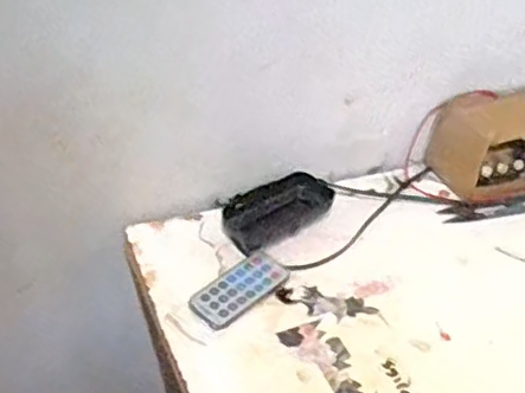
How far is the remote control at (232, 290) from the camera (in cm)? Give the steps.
Edge pixels: (200, 318), (277, 261)
Actual size across the line of sight: about 7.9 cm
Size in the image = sqrt((277 - 200)^2 + (318 - 261)^2) = 96 px
Focal length: about 730 px
Depth = focal length * actual size / size in the image = 730 * 7.9 / 96 = 60.1 cm
